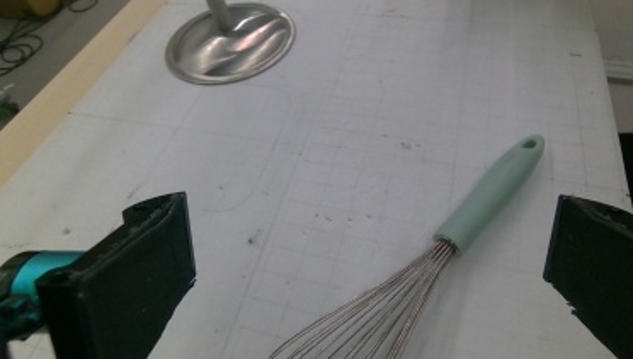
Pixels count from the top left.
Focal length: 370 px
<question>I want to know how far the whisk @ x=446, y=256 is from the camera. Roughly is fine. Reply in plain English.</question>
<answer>The whisk @ x=446, y=256 sits 9 in from the camera.</answer>
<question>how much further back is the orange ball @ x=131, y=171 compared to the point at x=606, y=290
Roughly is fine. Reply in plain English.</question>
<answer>There isn't an orange ball in this view.</answer>
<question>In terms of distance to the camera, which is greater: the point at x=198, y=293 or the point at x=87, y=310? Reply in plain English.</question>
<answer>Comparing the point at x=87, y=310 and the point at x=198, y=293, the more distant object is the point at x=198, y=293.</answer>
